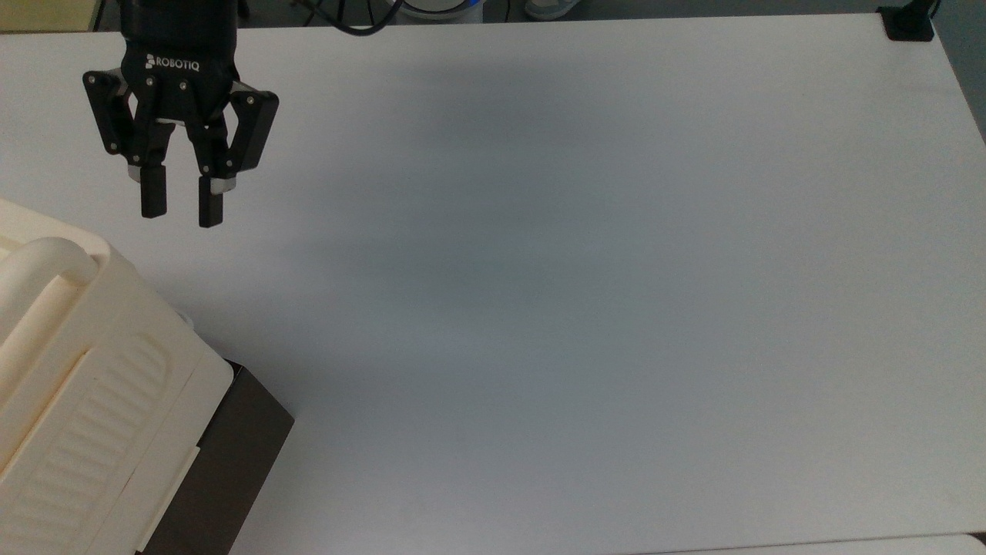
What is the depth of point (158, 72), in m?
0.478
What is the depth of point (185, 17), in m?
0.446
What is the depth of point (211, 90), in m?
0.476
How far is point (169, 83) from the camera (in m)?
0.479
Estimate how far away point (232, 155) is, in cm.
48.5
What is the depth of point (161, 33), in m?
0.445
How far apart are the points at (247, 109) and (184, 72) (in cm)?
5.1
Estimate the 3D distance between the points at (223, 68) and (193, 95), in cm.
2.8
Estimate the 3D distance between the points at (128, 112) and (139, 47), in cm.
5.6
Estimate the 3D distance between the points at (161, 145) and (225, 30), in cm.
10.5
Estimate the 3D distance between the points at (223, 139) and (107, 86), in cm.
8.7
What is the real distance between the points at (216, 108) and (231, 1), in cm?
7.3
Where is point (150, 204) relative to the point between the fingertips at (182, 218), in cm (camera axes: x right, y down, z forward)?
-2.1, -1.0, -0.6
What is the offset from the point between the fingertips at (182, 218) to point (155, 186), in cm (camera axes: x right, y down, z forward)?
-1.9, -2.3, -0.4
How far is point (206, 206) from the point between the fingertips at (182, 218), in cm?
3.2
